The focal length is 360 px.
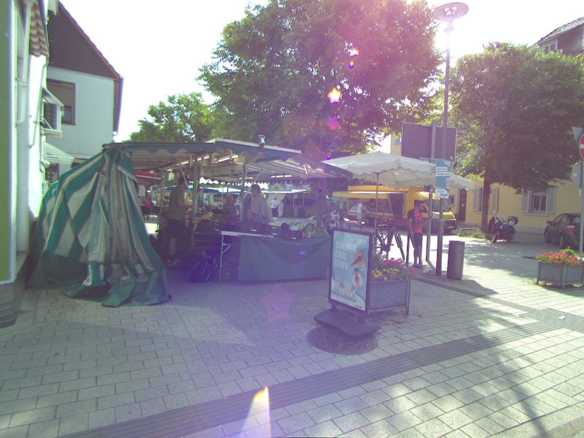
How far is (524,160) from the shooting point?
16828mm

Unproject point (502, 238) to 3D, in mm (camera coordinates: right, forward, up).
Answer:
(10532, 17494, -949)

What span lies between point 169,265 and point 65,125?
11.6m

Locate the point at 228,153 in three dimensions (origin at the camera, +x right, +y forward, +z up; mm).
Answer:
(-1046, 6049, 1040)

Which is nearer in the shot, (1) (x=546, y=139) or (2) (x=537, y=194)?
(1) (x=546, y=139)

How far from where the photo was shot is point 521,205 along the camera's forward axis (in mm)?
23251

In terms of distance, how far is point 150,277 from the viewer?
5184mm

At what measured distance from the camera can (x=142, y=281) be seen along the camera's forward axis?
516 cm

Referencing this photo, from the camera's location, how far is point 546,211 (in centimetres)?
2180

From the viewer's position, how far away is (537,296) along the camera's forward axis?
617cm

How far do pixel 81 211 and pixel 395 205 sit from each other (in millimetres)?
19084

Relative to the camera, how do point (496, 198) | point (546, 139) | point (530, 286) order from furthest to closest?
point (496, 198), point (546, 139), point (530, 286)

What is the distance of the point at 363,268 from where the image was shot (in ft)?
13.4

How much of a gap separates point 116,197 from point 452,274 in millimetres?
6518

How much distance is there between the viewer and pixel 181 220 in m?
7.63

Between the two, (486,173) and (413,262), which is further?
(486,173)

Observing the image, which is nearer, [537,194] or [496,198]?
[537,194]

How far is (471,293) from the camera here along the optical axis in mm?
6228

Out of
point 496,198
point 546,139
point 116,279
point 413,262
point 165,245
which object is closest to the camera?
point 116,279

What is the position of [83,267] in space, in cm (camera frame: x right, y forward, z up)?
(-276, 491, -62)

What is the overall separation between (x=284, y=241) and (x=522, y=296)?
4279 millimetres

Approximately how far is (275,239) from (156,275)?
2.03 m

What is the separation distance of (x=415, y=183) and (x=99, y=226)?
839 cm
